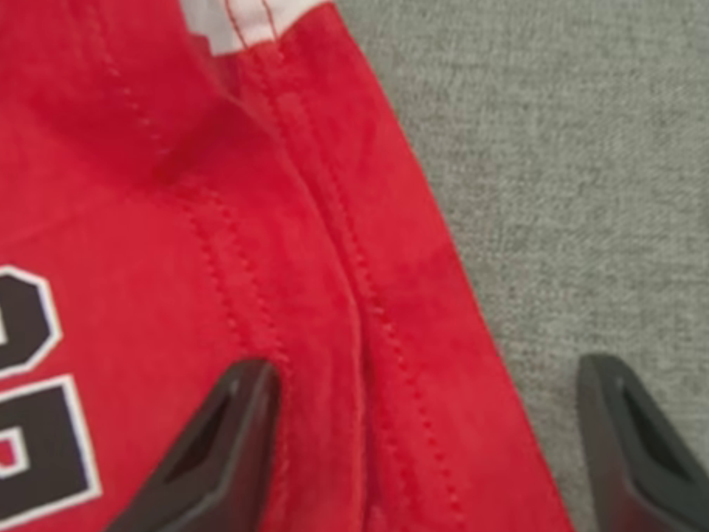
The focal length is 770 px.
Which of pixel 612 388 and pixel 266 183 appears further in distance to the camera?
pixel 266 183

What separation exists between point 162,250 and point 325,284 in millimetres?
23

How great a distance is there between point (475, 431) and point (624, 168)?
1.87 inches

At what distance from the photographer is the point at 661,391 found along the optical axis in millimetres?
90

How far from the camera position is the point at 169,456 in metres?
0.08

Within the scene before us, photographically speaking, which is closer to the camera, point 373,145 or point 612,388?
point 612,388

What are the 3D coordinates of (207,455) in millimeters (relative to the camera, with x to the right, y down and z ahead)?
(-16, 21, 86)

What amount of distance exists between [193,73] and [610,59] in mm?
66

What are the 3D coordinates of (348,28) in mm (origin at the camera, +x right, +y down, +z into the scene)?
(-1, -39, 131)

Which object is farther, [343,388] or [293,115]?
[293,115]

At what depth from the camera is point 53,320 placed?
0.328 ft

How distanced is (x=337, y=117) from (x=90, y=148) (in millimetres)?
35

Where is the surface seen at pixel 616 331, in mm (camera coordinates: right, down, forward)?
(33, 8, 95)

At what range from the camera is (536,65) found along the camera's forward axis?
124 mm

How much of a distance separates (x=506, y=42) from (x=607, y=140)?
26 mm

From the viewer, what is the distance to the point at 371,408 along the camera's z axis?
0.09 meters

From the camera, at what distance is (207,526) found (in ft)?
0.26

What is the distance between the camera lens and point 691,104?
11.7 cm

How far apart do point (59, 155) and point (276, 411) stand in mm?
50

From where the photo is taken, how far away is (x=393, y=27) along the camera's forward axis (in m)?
0.13

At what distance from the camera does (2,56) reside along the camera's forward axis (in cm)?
11.2
